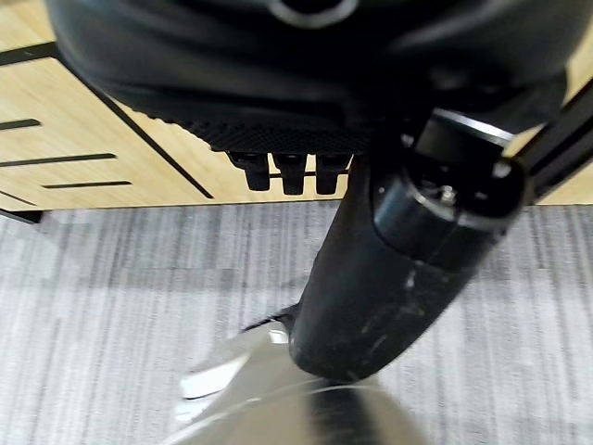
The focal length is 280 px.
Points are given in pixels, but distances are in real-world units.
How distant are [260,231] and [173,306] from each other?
0.28 metres

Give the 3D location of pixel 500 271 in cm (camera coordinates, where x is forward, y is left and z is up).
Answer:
(57.6, -39.0, -8.0)

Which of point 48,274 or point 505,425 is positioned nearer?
point 505,425

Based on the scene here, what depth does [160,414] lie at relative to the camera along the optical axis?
607 millimetres

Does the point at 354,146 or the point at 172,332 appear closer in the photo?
the point at 354,146

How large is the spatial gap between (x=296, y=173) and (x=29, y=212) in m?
1.08

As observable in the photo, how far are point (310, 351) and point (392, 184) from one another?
6.8 centimetres

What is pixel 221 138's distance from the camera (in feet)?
0.24

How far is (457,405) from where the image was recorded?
20.45 inches

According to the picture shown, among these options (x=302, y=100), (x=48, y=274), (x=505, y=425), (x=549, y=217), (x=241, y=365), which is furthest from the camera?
(x=48, y=274)

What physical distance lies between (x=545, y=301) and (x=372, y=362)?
2.114 ft

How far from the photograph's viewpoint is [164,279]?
0.70 m

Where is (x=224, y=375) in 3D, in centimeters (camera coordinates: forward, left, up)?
(19.2, 5.8, -9.8)

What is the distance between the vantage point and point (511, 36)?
0.135 feet

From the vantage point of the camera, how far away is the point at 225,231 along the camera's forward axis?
0.71m

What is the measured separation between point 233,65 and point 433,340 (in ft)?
2.04

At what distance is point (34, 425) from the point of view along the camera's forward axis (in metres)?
0.65

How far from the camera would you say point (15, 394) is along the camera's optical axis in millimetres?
683

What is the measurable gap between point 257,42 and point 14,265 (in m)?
1.14

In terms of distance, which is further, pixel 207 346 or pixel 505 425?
pixel 207 346

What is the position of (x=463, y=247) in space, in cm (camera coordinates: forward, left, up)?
(5.4, -2.9, -0.3)

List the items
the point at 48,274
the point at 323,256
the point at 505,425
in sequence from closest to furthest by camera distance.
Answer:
the point at 323,256 → the point at 505,425 → the point at 48,274

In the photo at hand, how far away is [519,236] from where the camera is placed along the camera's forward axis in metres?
0.59
